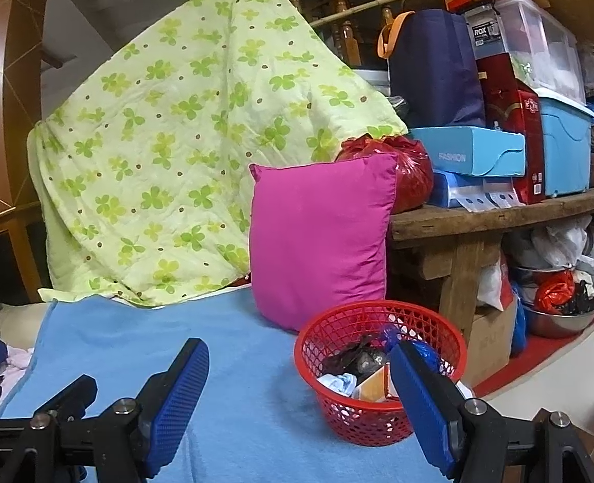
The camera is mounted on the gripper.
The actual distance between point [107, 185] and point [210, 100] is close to 540 millimetres.
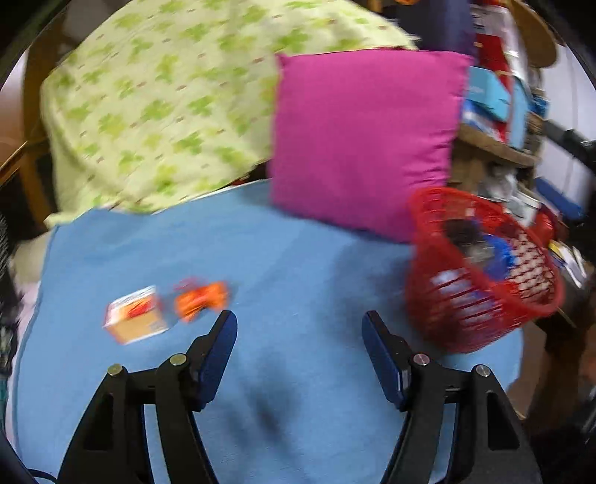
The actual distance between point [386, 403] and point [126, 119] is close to 1097 millimetres.
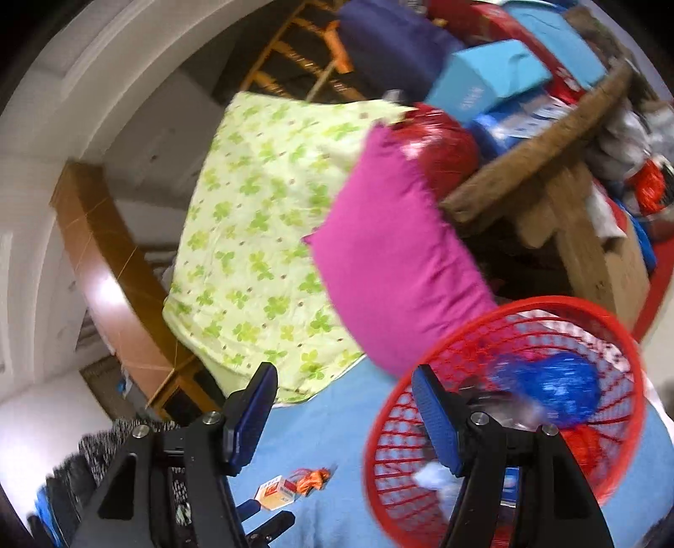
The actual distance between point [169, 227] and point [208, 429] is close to 4030 millimetres.
